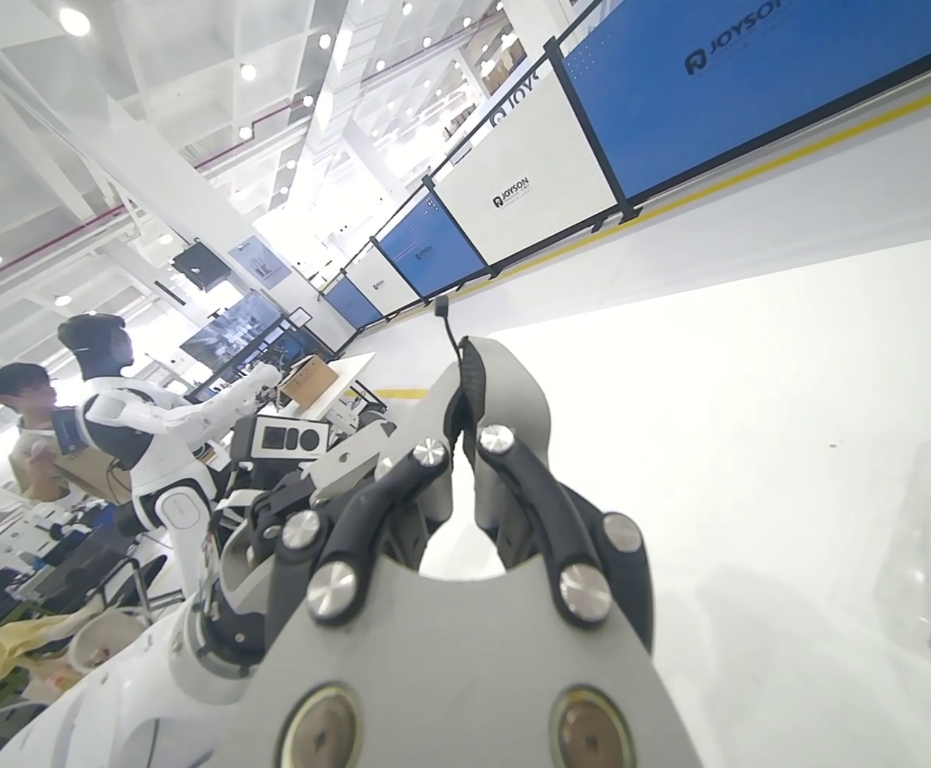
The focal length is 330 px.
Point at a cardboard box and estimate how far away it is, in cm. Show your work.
Position in the image: (311, 377)
Edge pixels: (290, 398), (325, 363)
Size in the image = √((325 − 290)² + (398 − 363)²) = 49 px
Real size ≈ 23.2 cm
Depth = focal length × real size ÷ size in the image = 330 × 23.2 ÷ 49 = 156.2 cm
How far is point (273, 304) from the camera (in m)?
4.969
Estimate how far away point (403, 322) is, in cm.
424.3
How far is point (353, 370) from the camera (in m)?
1.594
